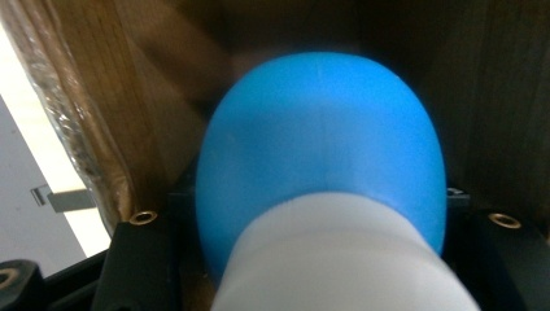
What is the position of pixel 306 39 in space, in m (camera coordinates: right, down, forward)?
(0.022, -0.081, 0.195)

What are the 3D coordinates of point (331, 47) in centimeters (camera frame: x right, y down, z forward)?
(3.9, -7.6, 19.6)

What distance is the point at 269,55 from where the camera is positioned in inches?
7.81

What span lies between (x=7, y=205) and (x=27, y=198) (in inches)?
3.07

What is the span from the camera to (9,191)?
811 mm

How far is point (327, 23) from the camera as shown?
0.191 metres

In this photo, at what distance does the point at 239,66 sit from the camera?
0.201 meters

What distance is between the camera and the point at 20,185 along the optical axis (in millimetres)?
800

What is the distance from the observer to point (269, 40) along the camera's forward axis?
0.195m

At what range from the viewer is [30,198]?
2.687ft

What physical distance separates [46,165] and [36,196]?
0.733m

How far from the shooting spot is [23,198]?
820 millimetres

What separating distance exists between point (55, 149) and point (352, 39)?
27.6 centimetres

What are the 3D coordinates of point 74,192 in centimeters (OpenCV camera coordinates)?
(-19.9, 3.6, 27.7)

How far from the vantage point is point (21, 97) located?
0.240 meters

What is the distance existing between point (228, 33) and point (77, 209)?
0.783ft
